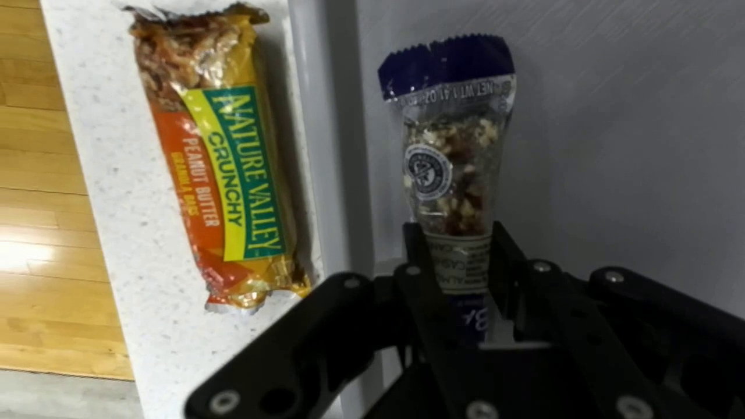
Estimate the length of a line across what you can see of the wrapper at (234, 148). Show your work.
Real size ~ 3.9 cm
Edges: (167, 162), (276, 140)
Size in pixels = sqrt((276 - 167)**2 + (162 - 140)**2) = 111 px
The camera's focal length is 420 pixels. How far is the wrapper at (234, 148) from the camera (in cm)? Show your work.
Distance = focal length * real size / size in pixels = 420 * 3.9 / 111 = 14.8 cm
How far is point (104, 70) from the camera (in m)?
0.164
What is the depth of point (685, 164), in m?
0.164
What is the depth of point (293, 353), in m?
0.093
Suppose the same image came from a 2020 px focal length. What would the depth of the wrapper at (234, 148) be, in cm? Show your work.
Distance = focal length * real size / size in pixels = 2020 * 3.9 / 111 = 71.0 cm
